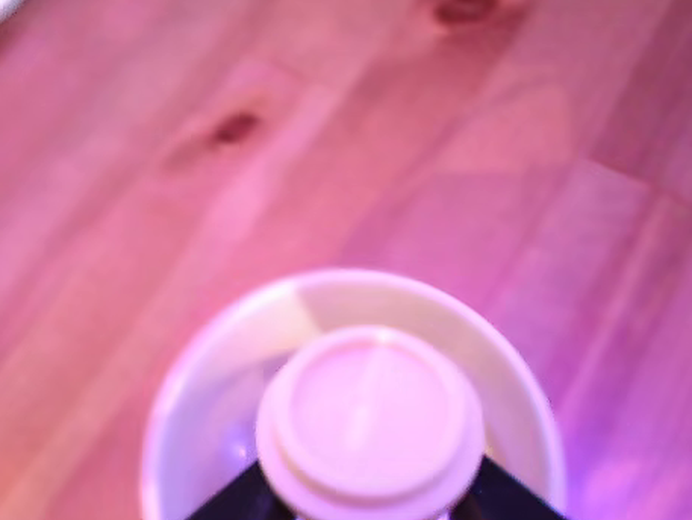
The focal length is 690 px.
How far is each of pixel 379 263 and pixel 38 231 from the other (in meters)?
0.125

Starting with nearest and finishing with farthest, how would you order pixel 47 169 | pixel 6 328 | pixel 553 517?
pixel 553 517 → pixel 6 328 → pixel 47 169

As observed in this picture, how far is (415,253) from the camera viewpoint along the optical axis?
24.0cm

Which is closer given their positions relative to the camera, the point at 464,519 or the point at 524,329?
the point at 464,519

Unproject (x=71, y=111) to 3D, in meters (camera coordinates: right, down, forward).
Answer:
(-0.109, -0.059, 0.276)

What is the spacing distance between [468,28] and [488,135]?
2.07 inches

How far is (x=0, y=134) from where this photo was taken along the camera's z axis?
10.74 inches

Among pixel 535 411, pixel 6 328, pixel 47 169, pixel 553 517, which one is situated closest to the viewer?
pixel 553 517

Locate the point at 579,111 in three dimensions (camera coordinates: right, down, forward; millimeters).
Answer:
(87, -55, 263)

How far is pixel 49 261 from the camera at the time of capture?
0.246 meters

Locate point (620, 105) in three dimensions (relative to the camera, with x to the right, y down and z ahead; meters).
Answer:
(0.102, -0.057, 0.263)

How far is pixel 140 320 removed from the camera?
0.769ft

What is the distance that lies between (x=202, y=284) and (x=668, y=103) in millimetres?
183

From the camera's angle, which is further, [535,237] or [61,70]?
[61,70]

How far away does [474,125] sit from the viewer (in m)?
0.263

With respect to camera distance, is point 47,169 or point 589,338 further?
point 47,169

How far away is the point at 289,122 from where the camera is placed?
0.268 metres

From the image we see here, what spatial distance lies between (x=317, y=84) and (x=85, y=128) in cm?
9.2

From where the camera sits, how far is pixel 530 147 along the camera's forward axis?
0.842 ft

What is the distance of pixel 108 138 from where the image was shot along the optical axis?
10.60 inches

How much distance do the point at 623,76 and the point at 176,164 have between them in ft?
0.565

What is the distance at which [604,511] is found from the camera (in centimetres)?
19.9

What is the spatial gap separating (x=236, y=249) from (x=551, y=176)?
0.379 feet
